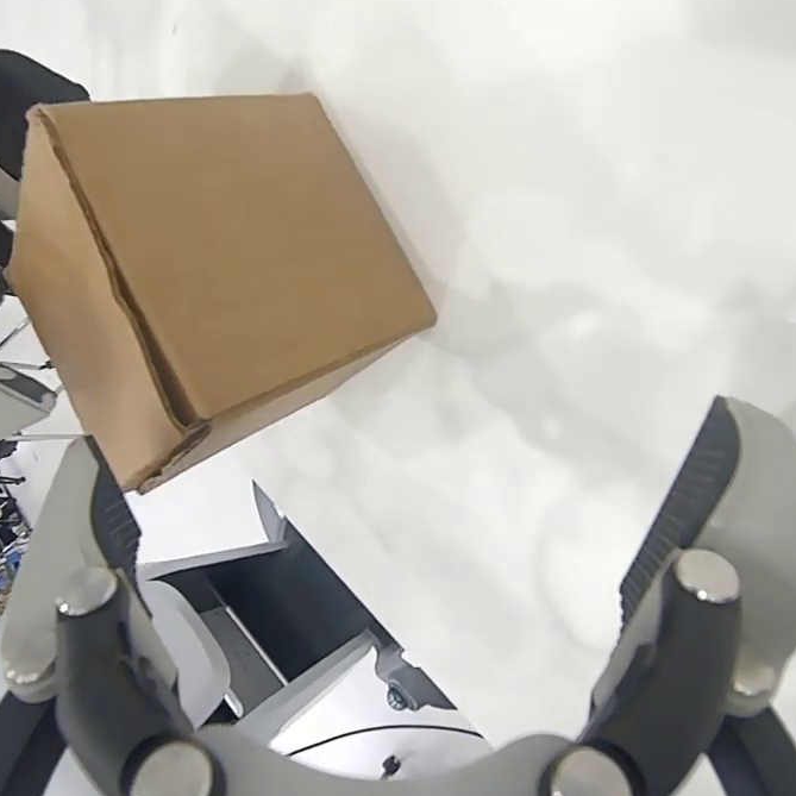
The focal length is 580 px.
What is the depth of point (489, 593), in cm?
21.2
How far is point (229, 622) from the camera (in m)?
0.803
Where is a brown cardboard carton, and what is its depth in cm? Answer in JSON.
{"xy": [208, 265], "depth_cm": 13.2}
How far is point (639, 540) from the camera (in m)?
0.160
